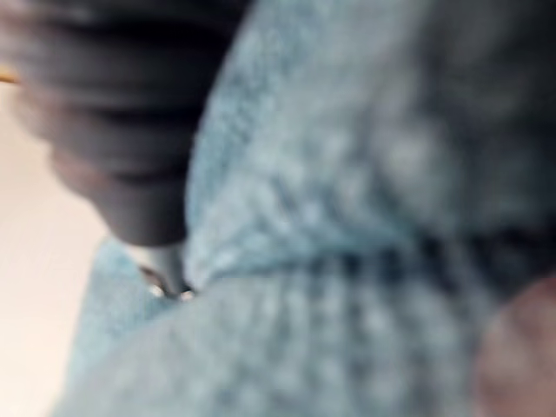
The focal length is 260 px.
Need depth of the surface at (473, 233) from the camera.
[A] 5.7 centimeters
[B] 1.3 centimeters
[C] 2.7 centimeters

[C] 2.7 centimeters

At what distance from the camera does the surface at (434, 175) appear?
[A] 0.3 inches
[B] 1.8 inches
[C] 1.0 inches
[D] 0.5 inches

[C] 1.0 inches

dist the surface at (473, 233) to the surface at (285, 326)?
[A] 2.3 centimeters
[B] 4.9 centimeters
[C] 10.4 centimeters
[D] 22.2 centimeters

[A] 2.3 centimeters

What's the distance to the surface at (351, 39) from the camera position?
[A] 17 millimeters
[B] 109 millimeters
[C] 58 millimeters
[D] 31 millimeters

[D] 31 millimeters

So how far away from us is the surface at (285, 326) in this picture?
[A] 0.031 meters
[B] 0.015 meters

[A] 0.031 meters

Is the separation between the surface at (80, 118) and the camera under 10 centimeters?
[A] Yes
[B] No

[A] Yes

